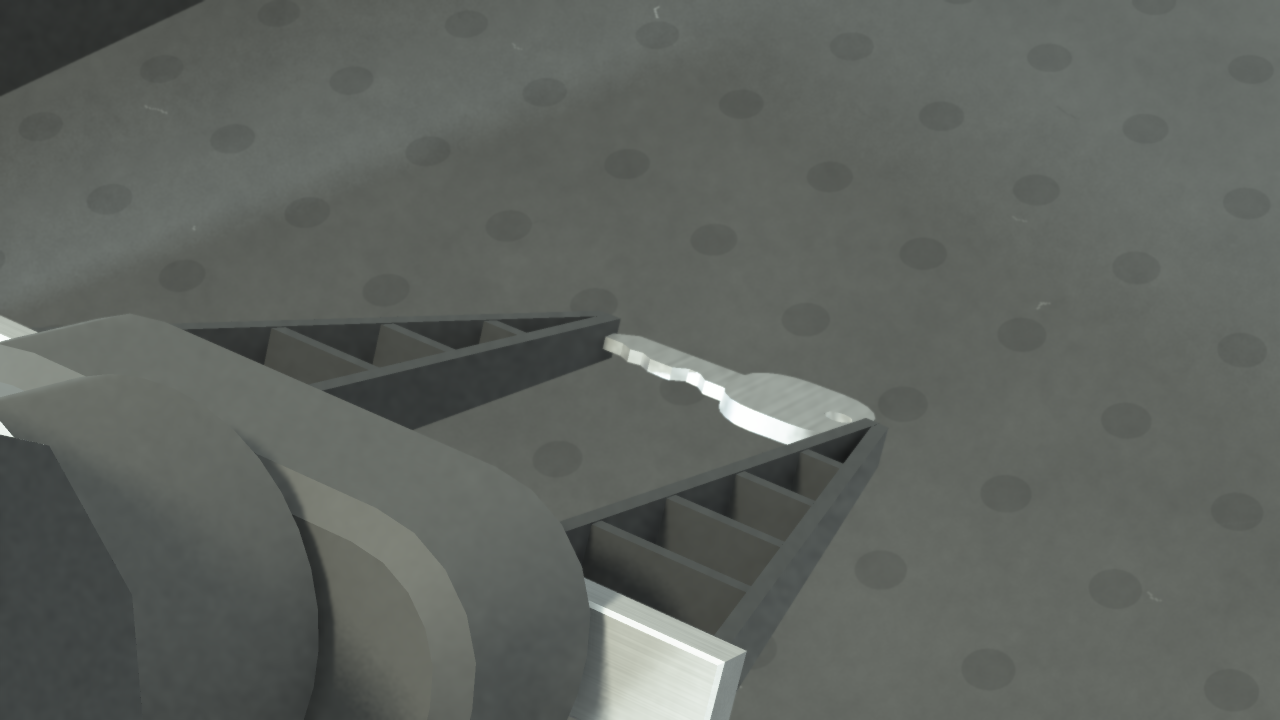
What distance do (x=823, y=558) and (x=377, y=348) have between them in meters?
0.356

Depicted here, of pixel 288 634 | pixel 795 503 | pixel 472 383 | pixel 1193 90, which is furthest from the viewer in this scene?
pixel 1193 90

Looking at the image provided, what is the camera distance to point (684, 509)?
395mm

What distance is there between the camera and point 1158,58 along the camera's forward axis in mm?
908

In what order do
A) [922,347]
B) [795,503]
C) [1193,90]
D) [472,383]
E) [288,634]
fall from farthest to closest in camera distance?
1. [1193,90]
2. [922,347]
3. [472,383]
4. [795,503]
5. [288,634]

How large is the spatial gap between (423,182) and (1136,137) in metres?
0.198

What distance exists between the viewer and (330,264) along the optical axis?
86.5 cm

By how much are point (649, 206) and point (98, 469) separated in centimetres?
56.5

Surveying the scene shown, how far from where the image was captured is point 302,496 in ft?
1.102

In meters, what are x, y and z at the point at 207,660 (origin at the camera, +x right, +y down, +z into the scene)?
(-0.043, 0.030, 0.316)

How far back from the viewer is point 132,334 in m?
0.366

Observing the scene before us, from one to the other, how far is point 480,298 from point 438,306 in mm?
11

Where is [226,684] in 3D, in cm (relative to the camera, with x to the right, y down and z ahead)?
(-4.1, 3.2, 31.9)

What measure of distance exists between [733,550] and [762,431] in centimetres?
5.6

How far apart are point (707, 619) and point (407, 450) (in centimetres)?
4.6

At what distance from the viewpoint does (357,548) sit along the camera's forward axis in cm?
33.1

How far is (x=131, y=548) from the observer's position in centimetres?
31.0

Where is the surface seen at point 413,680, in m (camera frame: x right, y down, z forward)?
(-0.023, 0.033, 0.330)

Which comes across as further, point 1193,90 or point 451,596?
point 1193,90

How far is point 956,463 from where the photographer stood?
2.628 ft

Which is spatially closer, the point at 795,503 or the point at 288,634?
the point at 288,634

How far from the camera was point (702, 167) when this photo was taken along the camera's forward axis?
0.885 meters

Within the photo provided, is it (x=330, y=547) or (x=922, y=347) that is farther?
(x=922, y=347)
